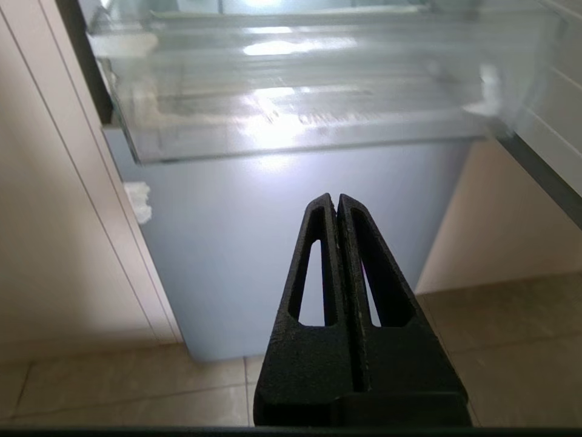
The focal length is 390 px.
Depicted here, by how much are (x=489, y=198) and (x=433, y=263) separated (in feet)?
0.808

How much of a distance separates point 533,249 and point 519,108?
80.5cm

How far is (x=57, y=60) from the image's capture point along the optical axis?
0.588 m

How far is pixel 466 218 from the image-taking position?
0.983 m

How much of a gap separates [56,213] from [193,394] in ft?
1.940

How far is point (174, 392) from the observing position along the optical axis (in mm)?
1068

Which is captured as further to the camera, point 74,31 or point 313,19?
point 74,31

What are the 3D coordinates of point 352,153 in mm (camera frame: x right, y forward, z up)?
(107, 677, 113)

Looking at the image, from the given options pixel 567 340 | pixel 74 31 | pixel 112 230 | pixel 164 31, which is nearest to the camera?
pixel 164 31

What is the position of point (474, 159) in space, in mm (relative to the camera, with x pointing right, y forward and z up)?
(402, 849, 129)

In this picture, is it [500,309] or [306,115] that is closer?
[306,115]

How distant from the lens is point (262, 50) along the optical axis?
37.5 centimetres

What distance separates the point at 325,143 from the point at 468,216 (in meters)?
0.659

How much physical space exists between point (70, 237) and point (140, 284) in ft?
0.672

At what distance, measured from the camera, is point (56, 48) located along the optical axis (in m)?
0.576

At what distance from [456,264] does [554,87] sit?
30.07 inches

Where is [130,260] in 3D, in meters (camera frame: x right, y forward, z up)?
(-0.358, 0.896, -0.092)

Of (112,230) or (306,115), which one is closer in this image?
(306,115)

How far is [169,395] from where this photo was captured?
106.4 centimetres

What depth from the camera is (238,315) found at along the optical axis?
0.961 meters

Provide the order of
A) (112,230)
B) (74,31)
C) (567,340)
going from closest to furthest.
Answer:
(74,31) → (112,230) → (567,340)

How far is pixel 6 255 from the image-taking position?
0.835m

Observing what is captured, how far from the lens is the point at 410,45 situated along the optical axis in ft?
1.302
